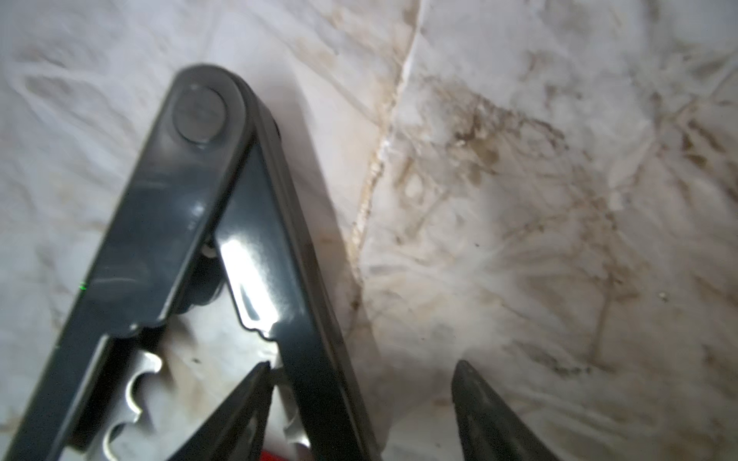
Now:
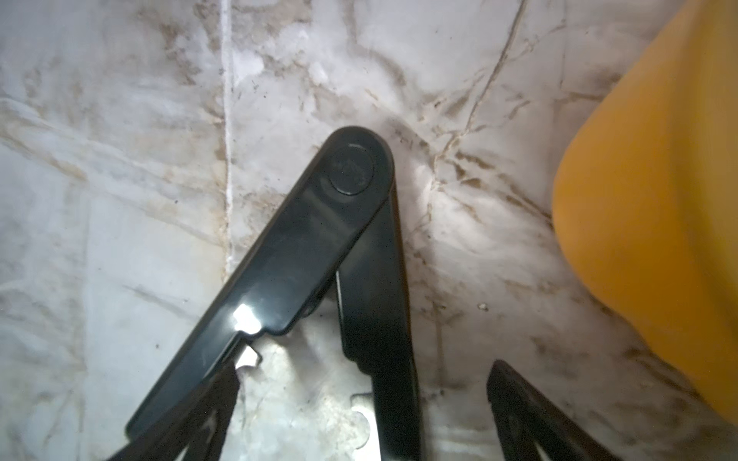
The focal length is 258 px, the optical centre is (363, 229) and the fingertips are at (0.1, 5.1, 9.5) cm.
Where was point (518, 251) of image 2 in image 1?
[720, 251]
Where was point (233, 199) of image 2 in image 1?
[409, 76]
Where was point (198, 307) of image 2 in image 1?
[332, 187]
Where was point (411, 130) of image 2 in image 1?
[647, 76]
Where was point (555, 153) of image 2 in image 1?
out of view
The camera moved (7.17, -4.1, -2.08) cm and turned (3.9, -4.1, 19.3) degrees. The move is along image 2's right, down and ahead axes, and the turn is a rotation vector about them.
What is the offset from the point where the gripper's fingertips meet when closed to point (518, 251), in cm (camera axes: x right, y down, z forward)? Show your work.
Match in image 1: (720, 251)
Lens distortion: small
Corrected for the turn = (720, 251) rotated by (-3.9, 4.1, -19.3) degrees = (765, 137)
Disparity in x = 765 - 518 = 247 px
Pixels from centre = 765 - 363 = 402 px
Depth = (focal length · move right - pixels from centre · move ahead) / disparity = (258 · 7.17 - 402 · (-2.08)) / 247 = (1849.86 - (-836.16)) / 247 = 2686.02 / 247 = 10.9 cm
Right of the camera = (x - centre x) · depth / focal length = (518 - 363) · 10.9 / 258 = 6.5 cm
Down from the camera = (y - centre y) · depth / focal length = (251 - 229) · 10.9 / 258 = 0.9 cm
Offset = (right, down, depth) - fingertips = (6.5, 0.9, 10.9) - (0.1, 5.1, 9.5) = (6.4, -4.2, 1.4) cm
Between the fingers? no
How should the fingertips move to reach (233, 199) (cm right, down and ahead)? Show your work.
Match in image 1: (409, 76)
Lens distortion: small
Corrected for the turn = (409, 76) rotated by (-3.9, 4.1, -19.3) degrees = (377, 88)
Disparity in x = 377 - 233 = 144 px
Pixels from centre = 377 - 363 = 14 px
Depth = (focal length · move right - pixels from centre · move ahead) / disparity = (258 · 7.17 - 14 · (-2.08)) / 144 = (1849.86 - (-29.12)) / 144 = 1878.98 / 144 = 13.0 cm
Right of the camera = (x - centre x) · depth / focal length = (233 - 363) · 13.0 / 258 = -6.6 cm
Down from the camera = (y - centre y) · depth / focal length = (199 - 229) · 13.0 / 258 = -1.5 cm
Offset = (right, down, depth) - fingertips = (-6.6, -1.5, 13.0) - (0.1, 5.1, 9.5) = (-6.7, -6.6, 3.5) cm
Between the fingers? no
